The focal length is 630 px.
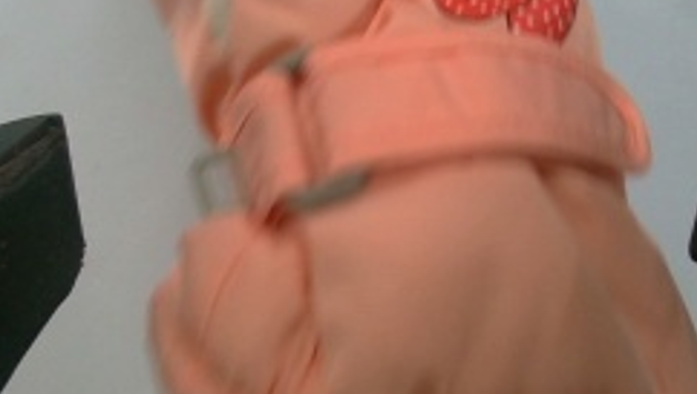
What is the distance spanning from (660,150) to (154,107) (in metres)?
0.16

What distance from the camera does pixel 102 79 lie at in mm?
189

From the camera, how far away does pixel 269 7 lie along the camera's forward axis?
11.5 centimetres

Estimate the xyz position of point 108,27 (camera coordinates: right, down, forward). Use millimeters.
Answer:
(-76, -54, 194)

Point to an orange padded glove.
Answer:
(413, 240)

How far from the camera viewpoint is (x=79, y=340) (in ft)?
0.55

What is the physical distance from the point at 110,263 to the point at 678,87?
0.614 feet

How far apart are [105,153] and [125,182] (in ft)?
0.04

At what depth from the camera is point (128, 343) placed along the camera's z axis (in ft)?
0.55

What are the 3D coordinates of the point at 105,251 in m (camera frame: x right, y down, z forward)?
(-0.068, 0.015, 0.175)

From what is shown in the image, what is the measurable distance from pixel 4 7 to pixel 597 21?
0.642 feet

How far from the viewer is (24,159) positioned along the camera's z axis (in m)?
0.07

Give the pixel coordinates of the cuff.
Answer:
(427, 283)

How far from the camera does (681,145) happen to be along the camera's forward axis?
0.656ft

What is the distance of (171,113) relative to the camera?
18.8 centimetres

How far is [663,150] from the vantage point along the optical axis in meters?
0.20
